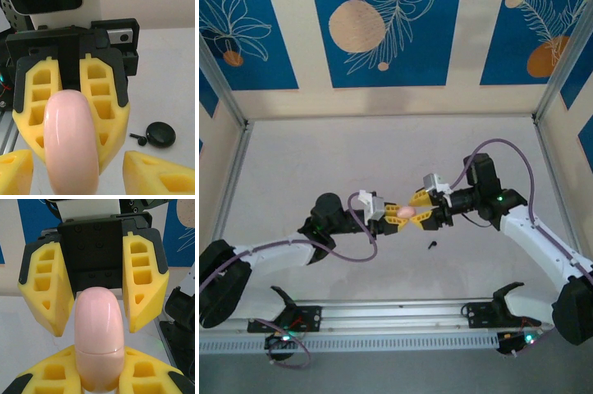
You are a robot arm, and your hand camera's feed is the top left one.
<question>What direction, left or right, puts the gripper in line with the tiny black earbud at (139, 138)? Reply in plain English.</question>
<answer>For alignment with the tiny black earbud at (139, 138), the direction of travel is right.</answer>
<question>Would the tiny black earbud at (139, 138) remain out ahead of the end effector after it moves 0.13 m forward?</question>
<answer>yes</answer>
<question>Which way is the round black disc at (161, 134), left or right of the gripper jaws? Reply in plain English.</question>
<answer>Horizontally, the round black disc at (161, 134) is offset from the gripper to the right.</answer>
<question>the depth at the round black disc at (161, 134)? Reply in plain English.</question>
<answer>From the lens, the round black disc at (161, 134) is about 0.356 m away.</answer>
